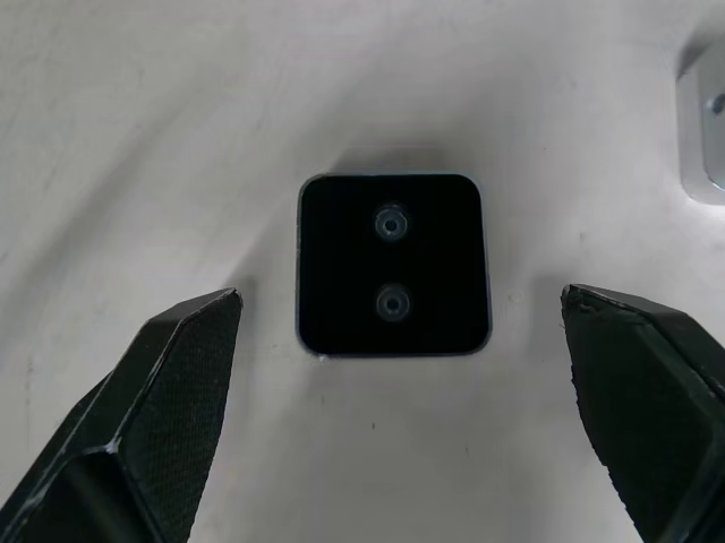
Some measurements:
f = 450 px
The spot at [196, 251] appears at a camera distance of 0.119 m.
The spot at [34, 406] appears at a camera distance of 0.112 m.
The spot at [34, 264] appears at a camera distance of 0.120 m.
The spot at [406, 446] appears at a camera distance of 0.107 m.
